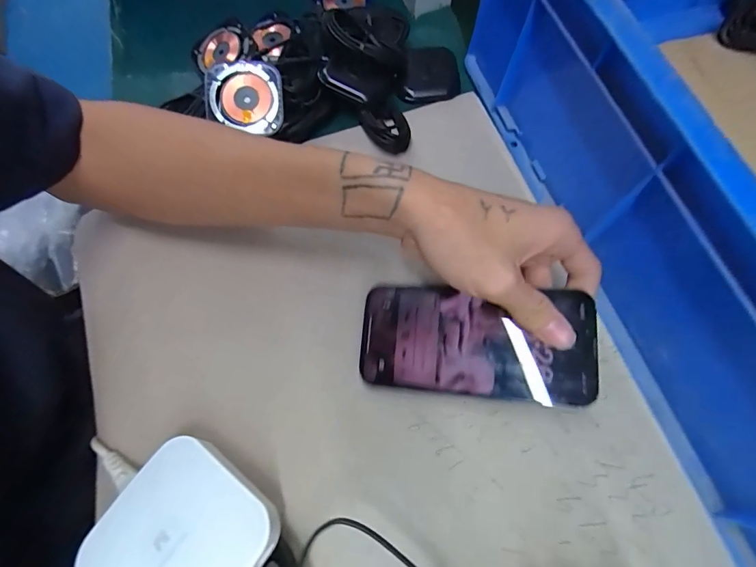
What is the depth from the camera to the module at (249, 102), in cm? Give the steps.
Edge pixels: (204, 98), (283, 98)
Physical span across the view ~ 6.4 cm
Span in the image = 283 - 204 = 79 px
Focal length ~ 390 px
Depth = focal length * physical span / span in the image = 390 * 6.4 / 79 = 31.6 cm
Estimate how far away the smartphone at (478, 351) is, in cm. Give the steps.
Edge pixels: (361, 339), (598, 350)
Physical span across the view ~ 15.2 cm
Span in the image = sqrt((598 - 361)**2 + (350 - 339)**2) = 237 px
Depth = focal length * physical span / span in the image = 390 * 15.2 / 237 = 25.0 cm
